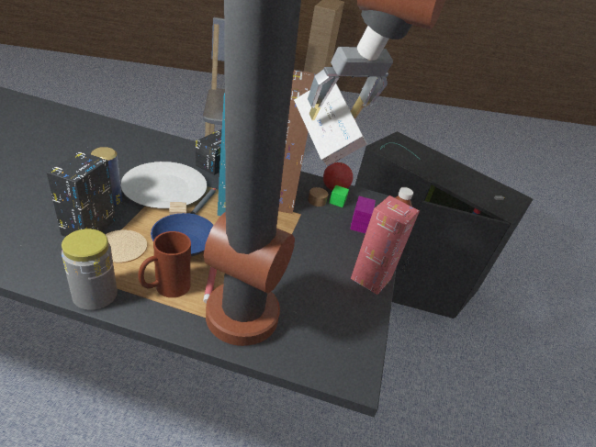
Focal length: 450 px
Q: Estimate the distance between the camera and the box @ (384, 243). No need to be exact.
A: about 90cm
Q: Estimate the true distance between the coaster @ (126, 245) and the box @ (384, 243). No need to be exact.
A: about 55cm
Q: From where the camera stands, is the coaster @ (126, 245) or the block @ (339, 195) closer?
A: the coaster
Q: Please tell me the depth of the spot at pixel (400, 266) as seen from the camera. No need to be exact.
A: about 204cm
Q: Estimate how far from the lens the spot at pixel (270, 171) is. No need to be exact.
A: about 60cm
